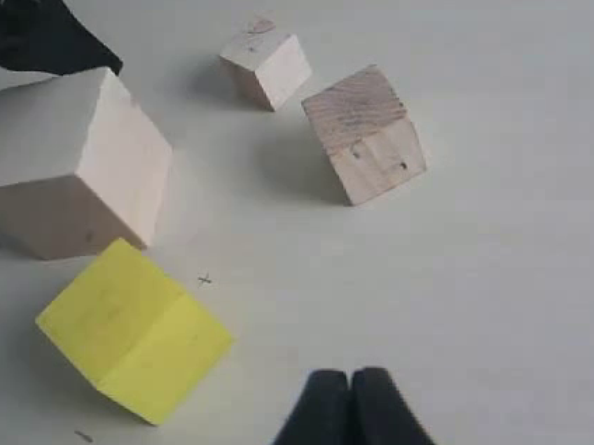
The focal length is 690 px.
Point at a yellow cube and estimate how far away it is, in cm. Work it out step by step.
Position in the image: (126, 325)
Edges: (76, 278), (193, 387)
Size in the image = sqrt((193 - 76)^2 + (387 - 278)^2) = 160 px
Actual size: about 8.2 cm
Distance from the camera = focal length * actual size / size in the image = 690 * 8.2 / 160 = 35.4 cm
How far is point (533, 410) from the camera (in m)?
0.32
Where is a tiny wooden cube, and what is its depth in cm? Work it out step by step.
Position in the image: (266, 63)
Edges: (238, 34), (294, 91)
Size in the image = sqrt((294 - 238)^2 + (91 - 34)^2) = 80 px
Actual size: about 5.3 cm
Distance from the camera = focal length * actual size / size in the image = 690 * 5.3 / 80 = 45.7 cm
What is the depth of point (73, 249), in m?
0.45
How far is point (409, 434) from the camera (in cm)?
9.3
